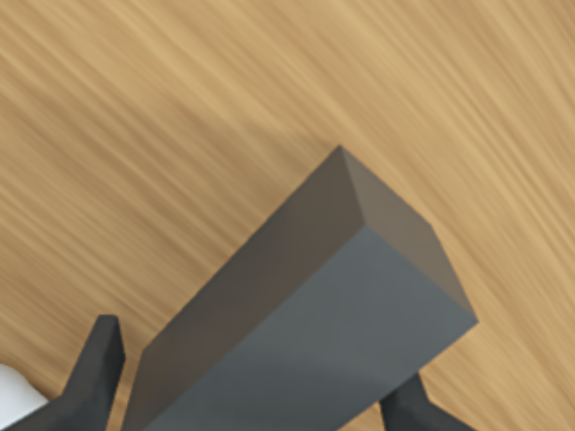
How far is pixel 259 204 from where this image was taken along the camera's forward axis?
13.8 centimetres

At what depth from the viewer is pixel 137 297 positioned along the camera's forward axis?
0.15 metres

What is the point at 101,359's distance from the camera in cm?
11.9

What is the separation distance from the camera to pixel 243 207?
13.8 cm

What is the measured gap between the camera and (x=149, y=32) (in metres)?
0.12

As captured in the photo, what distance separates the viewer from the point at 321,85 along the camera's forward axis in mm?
124

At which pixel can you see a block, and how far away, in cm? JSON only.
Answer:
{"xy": [294, 336], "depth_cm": 10.5}

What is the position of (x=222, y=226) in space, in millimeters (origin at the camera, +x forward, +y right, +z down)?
(141, -17, 3)

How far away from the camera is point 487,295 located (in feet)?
0.50

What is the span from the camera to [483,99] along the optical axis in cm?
12.6
